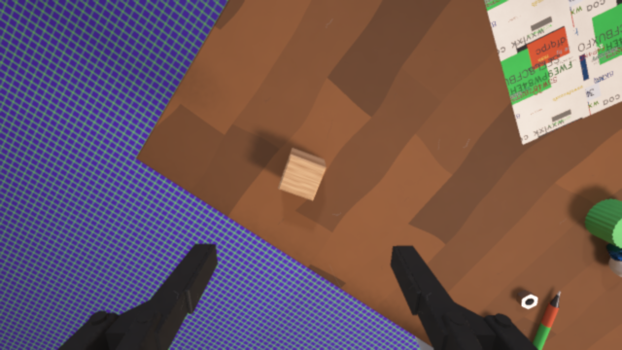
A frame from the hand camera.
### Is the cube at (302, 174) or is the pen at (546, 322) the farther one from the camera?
the pen

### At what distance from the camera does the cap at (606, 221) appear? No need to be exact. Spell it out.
twenty-six centimetres

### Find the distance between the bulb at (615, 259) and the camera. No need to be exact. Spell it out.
twenty-eight centimetres

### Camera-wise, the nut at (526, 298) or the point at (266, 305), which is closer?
the nut at (526, 298)

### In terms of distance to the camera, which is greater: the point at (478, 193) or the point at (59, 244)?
the point at (59, 244)

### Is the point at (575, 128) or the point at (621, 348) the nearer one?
the point at (575, 128)

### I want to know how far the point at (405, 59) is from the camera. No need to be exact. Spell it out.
twenty-four centimetres

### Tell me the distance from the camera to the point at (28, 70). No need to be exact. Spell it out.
ninety-five centimetres

